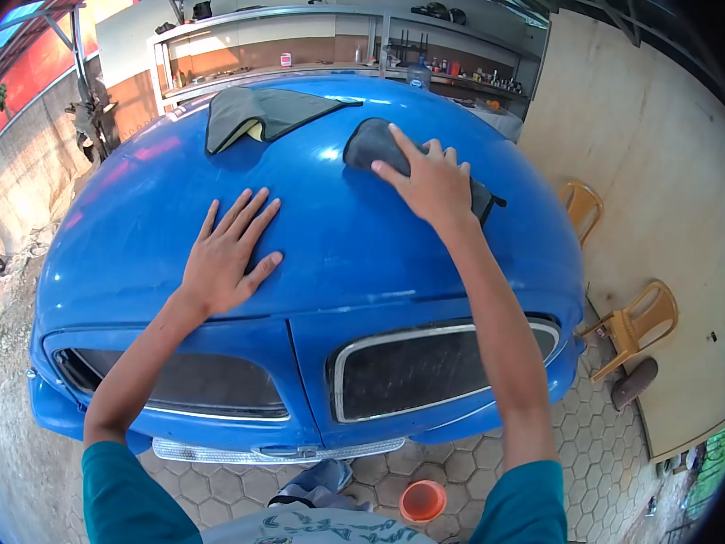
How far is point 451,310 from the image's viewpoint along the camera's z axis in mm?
398

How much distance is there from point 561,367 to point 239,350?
125.5 cm

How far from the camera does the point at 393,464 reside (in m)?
1.220

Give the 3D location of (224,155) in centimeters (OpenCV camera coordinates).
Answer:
(-21.3, -18.5, 37.1)

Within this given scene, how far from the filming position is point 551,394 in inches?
37.91

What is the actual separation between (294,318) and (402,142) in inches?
11.00

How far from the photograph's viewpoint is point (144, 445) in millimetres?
960

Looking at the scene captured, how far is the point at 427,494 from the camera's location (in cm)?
100.6

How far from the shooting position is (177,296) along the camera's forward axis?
0.885 feet

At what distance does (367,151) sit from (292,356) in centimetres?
30.4

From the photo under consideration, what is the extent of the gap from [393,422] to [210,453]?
3.232 ft

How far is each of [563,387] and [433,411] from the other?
2.775ft

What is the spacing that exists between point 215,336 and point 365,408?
14.55 inches

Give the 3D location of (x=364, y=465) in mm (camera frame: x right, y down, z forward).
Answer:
(27, 1012, 1211)

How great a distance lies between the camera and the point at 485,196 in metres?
0.368

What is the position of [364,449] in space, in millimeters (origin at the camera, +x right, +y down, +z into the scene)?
(24, 811, 1095)

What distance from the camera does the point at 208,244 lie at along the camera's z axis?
0.979 feet

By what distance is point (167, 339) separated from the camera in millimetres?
252
